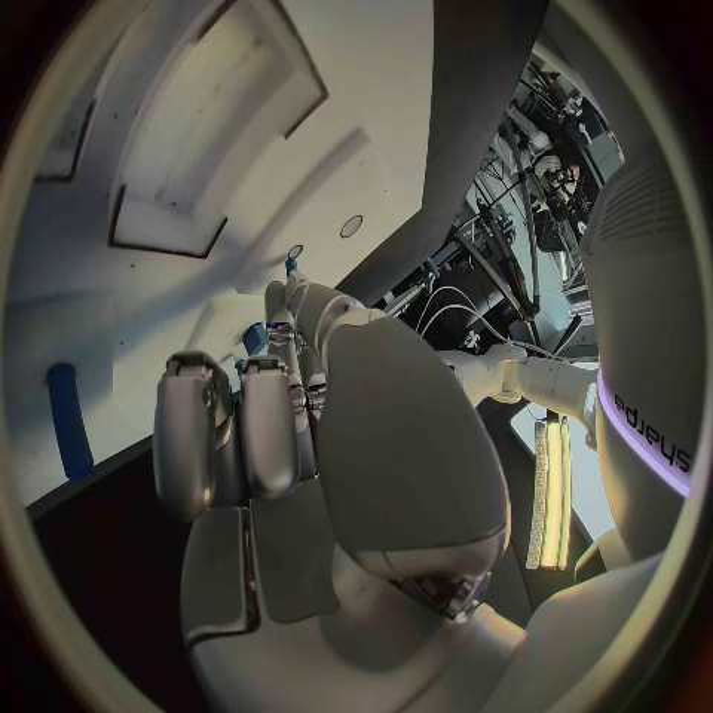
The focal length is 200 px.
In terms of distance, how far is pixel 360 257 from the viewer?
23.6 cm

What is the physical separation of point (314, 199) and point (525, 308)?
74.3cm

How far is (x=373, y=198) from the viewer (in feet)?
0.476

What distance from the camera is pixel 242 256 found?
105mm

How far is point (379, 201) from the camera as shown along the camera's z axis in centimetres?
15.5

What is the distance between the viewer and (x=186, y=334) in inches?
4.72

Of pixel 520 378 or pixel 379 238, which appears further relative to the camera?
pixel 520 378

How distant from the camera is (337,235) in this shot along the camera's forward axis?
0.519ft

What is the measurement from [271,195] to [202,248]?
41 mm

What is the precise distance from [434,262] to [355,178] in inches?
48.71

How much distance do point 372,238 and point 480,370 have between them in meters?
0.321

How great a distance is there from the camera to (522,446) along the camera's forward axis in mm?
1693

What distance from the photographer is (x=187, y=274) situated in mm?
84

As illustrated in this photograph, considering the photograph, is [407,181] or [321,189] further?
[407,181]

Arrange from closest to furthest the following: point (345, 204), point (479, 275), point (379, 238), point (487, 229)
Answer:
point (345, 204) → point (379, 238) → point (487, 229) → point (479, 275)

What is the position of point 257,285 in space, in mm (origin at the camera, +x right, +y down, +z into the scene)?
(-71, -43, 141)

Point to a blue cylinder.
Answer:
[60, 421]

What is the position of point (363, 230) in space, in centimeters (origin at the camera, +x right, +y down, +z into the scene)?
(1.2, -9.7, 18.1)
